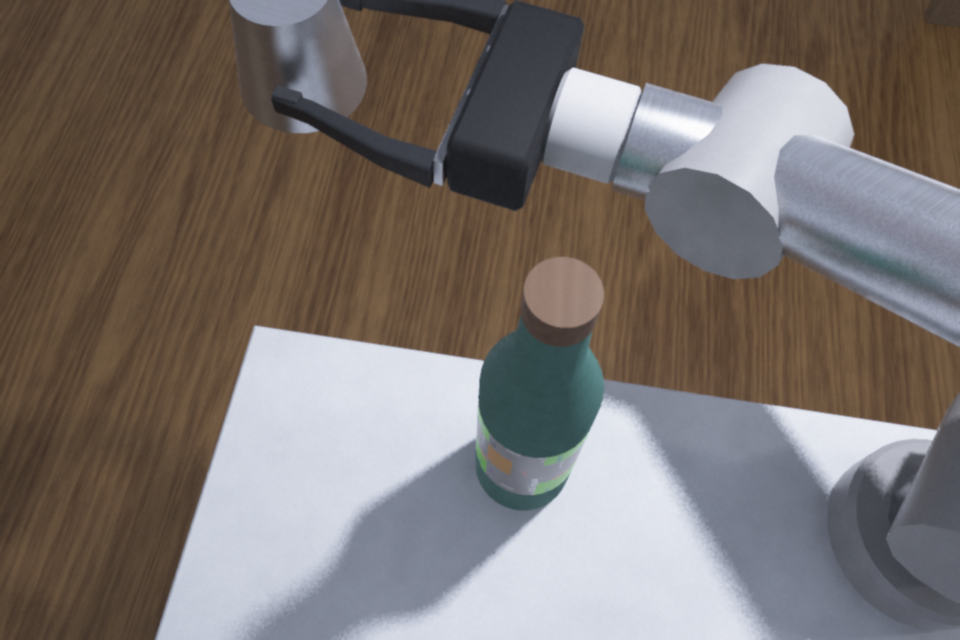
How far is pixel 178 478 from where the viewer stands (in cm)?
138.6

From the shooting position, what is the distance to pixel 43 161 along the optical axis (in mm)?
1678

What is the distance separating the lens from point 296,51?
1.471ft

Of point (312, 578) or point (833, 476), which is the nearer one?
point (312, 578)

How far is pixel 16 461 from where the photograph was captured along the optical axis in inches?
54.87

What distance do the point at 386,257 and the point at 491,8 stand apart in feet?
3.70

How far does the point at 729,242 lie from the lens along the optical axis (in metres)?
0.43

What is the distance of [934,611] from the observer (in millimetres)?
435

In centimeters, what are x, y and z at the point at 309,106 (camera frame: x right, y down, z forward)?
(-9.7, -12.1, 45.1)

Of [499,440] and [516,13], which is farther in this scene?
[516,13]

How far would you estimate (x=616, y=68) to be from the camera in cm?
182.3

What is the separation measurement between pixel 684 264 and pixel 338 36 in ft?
4.06

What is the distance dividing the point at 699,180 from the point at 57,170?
162.7 centimetres

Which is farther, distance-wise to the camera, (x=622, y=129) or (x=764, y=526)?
(x=764, y=526)

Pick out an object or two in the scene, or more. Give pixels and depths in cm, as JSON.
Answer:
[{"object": "cup", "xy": [295, 57], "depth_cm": 45.1}]

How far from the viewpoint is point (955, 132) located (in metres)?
1.76

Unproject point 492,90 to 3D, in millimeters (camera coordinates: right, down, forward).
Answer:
(7, -126, 437)

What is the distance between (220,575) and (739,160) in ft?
1.23
